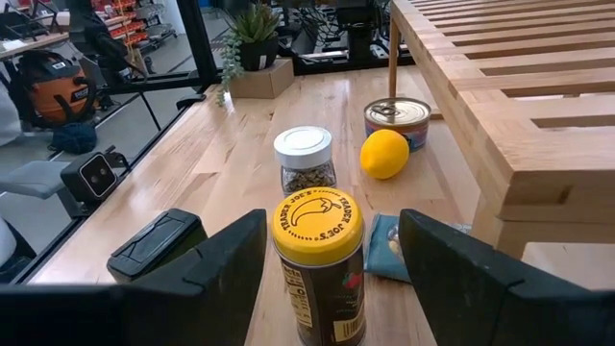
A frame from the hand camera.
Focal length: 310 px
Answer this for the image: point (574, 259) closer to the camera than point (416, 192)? Yes.
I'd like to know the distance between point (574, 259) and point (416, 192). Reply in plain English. Point (574, 259) and point (416, 192) sit about 138 mm from each other.
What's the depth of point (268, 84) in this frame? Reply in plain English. The camera sees point (268, 84) at a depth of 604 mm.
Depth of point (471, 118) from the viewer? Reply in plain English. As far as I can tell, point (471, 118) is 105 mm from the camera.
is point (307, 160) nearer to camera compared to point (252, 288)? No.
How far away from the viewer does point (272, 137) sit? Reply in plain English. In this image, the depth of point (272, 137) is roughly 477 mm.
